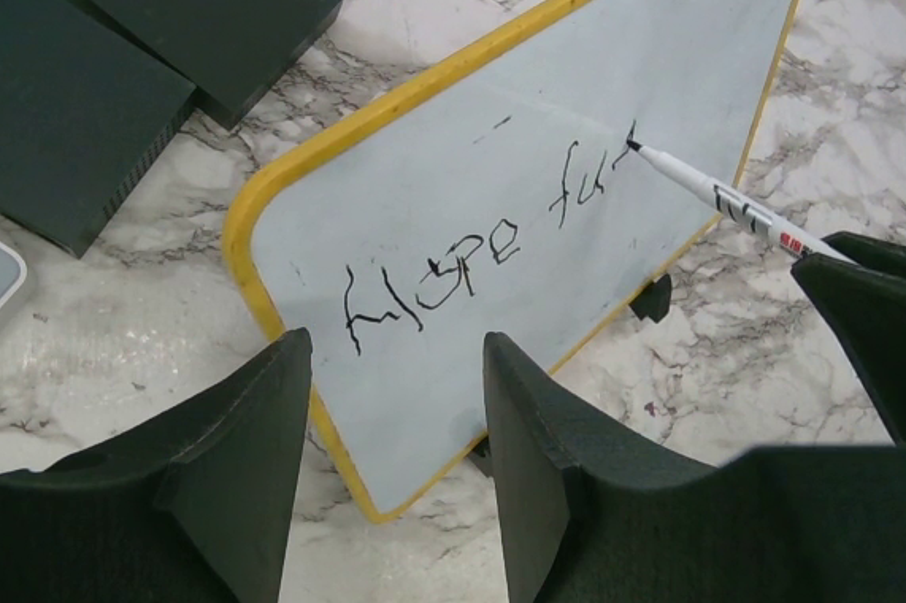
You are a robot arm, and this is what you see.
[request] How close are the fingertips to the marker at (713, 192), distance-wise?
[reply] 156 mm.
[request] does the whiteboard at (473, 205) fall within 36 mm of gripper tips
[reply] No.
